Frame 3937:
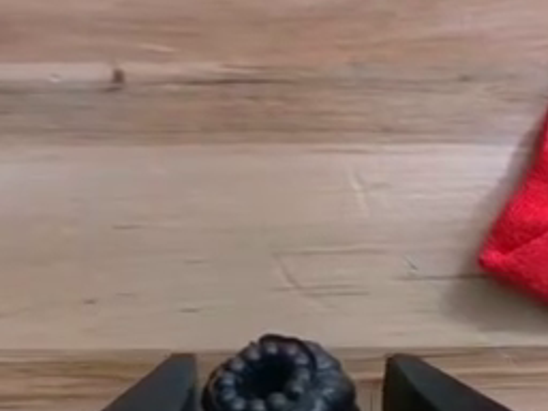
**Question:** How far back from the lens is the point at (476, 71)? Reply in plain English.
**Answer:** Approximately 107 mm.

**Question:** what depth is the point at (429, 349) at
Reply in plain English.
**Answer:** It's about 112 mm away.

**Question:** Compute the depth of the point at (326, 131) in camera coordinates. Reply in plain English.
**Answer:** Around 107 mm.

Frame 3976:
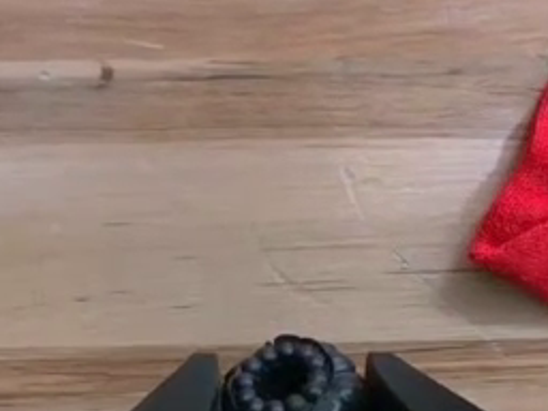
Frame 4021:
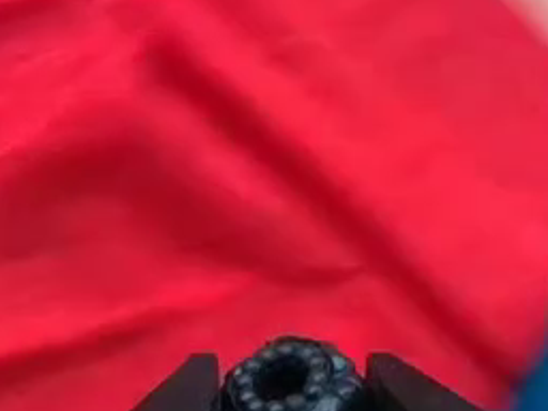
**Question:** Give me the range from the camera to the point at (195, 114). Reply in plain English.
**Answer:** The depth is 248 mm.

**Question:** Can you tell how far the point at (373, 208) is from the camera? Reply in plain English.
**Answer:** Around 270 mm.

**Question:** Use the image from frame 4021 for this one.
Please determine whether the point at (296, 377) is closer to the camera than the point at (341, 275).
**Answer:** yes

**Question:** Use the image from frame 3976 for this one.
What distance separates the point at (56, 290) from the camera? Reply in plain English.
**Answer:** Somewhere near 108 mm.

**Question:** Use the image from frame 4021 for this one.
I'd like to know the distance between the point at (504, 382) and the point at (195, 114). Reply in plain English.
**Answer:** approx 166 mm

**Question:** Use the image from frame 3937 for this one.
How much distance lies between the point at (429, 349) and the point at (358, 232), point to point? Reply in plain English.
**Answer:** My estimate is 23 mm.

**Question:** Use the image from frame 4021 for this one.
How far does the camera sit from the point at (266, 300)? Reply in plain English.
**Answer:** Roughly 253 mm from the viewpoint.

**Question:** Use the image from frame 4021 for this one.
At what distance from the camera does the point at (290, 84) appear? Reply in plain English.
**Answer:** The depth is 267 mm.

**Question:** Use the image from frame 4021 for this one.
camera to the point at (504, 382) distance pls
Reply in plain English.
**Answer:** It's roughly 285 mm from the lens.

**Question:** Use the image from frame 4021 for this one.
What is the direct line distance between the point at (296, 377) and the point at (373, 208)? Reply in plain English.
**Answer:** My estimate is 170 mm.

